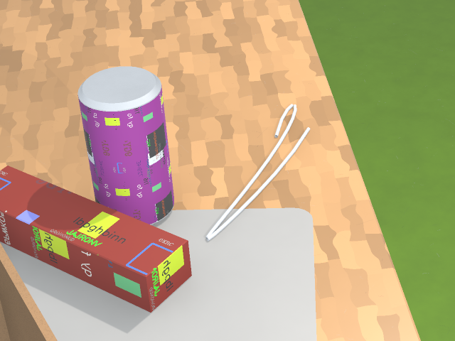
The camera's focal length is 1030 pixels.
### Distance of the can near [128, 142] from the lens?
80 cm

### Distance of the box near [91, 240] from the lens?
79 cm

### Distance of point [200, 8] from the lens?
119 cm

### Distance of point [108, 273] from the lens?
78 cm

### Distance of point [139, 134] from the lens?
80 cm

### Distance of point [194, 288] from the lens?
79 cm

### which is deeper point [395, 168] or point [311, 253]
Point [395, 168]

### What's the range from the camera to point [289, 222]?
85 cm

